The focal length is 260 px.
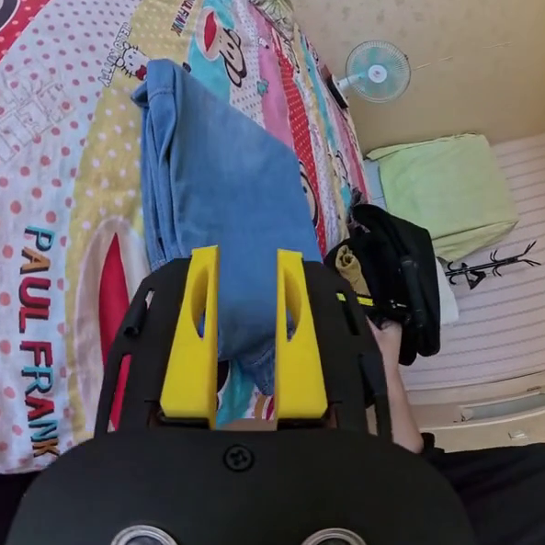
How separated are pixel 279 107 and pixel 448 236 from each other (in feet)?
6.827

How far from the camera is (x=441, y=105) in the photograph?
1530 millimetres

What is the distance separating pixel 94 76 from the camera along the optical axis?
0.185 metres

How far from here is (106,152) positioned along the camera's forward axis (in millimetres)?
202

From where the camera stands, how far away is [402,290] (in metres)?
0.544

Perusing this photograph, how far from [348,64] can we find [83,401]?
1.797 metres

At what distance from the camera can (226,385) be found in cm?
27.6

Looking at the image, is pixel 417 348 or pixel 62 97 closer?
pixel 62 97

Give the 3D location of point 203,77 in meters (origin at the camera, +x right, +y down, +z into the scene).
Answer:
(-0.113, -0.335, 0.360)

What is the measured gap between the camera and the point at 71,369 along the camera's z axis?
15.0cm

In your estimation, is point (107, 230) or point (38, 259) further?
point (107, 230)

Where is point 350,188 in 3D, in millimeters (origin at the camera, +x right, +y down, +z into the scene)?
(329, -343, 1023)

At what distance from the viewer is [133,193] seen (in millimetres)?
226

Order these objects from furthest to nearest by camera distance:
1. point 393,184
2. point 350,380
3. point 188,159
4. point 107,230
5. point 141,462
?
point 393,184 → point 188,159 → point 107,230 → point 350,380 → point 141,462

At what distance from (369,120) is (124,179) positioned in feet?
7.117

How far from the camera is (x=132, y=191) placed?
8.89 inches

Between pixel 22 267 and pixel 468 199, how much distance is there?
257.0cm

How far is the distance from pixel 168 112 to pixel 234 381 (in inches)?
12.30

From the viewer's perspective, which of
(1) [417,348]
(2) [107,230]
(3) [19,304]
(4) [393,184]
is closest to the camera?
(3) [19,304]

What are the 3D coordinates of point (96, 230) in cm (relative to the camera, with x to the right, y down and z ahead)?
(-14.8, -3.5, 18.6)

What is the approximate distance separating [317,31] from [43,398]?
1.852 metres

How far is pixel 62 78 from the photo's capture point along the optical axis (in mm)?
154

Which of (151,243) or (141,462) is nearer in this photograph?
(141,462)
